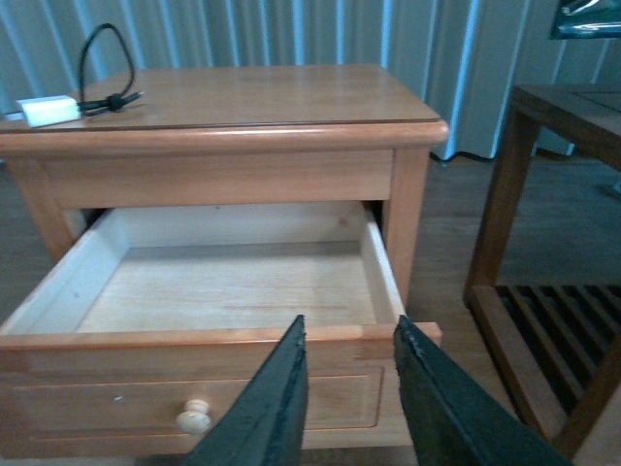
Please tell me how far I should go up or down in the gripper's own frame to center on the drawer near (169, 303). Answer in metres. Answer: 0.228 m down.
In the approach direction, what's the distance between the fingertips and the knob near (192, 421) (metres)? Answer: 0.104 m.
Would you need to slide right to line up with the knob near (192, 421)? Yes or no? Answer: No.
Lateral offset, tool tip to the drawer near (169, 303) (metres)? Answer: 0.178 m to the left.
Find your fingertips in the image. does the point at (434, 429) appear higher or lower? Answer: Lower.
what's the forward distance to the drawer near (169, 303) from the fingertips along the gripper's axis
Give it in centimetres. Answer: 28.2 cm.
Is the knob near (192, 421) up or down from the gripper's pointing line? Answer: Down.
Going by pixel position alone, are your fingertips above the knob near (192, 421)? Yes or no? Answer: Yes.
